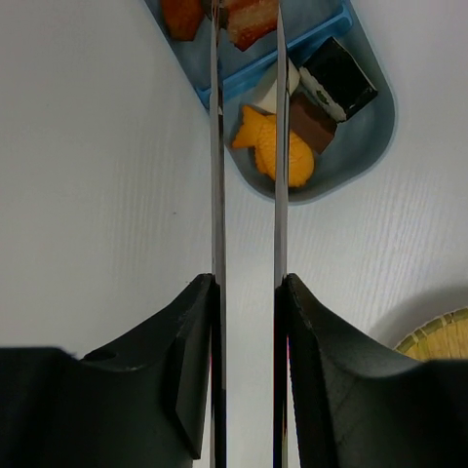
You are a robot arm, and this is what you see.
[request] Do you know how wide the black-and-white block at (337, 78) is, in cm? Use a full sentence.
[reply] The estimated width of the black-and-white block at (337, 78) is 4.0 centimeters.
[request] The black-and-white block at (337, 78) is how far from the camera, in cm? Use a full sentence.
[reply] The black-and-white block at (337, 78) sits 21.1 centimeters from the camera.
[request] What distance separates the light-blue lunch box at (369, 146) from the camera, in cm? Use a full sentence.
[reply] The light-blue lunch box at (369, 146) lies at roughly 24.5 centimeters from the camera.
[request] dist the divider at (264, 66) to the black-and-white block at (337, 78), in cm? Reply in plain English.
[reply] Straight-line distance, the divider at (264, 66) to the black-and-white block at (337, 78): 4.4 centimeters.
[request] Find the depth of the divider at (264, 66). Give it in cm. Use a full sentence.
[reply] Seen from the camera, the divider at (264, 66) lies at a depth of 22.5 centimeters.
